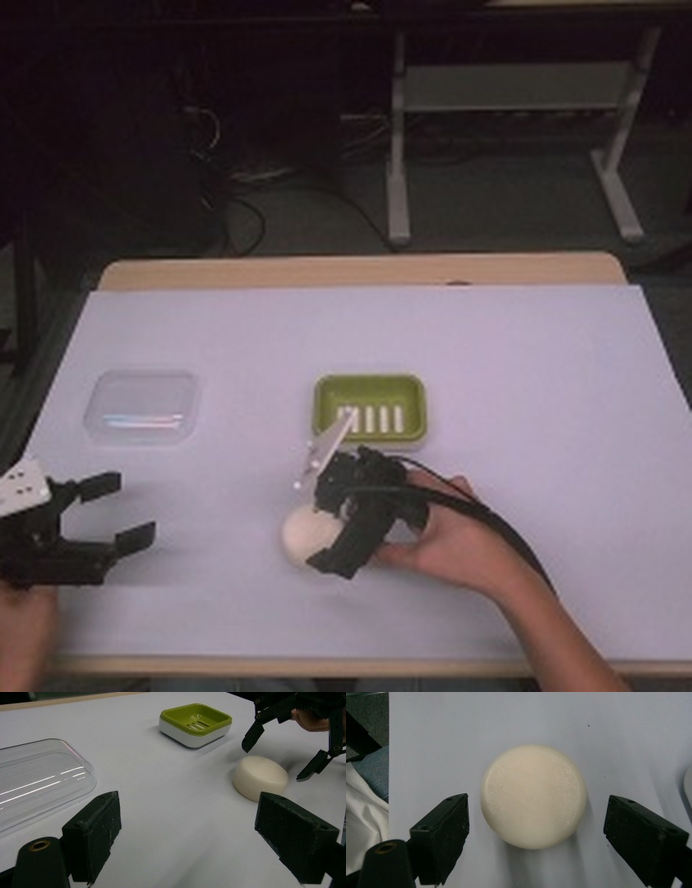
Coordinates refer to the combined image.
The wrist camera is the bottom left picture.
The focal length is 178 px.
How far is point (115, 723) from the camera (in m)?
0.33
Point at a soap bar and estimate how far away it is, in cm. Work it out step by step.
Position in the image: (259, 777)
Edges: (236, 767), (283, 791)
Size in the image = √((283 − 236)² + (791 − 767)²) = 53 px
Physical size ≈ 6.4 cm
Depth = focal length × physical size / size in the image = 178 × 6.4 / 53 = 21.5 cm
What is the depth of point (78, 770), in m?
0.22
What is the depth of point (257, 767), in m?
0.23
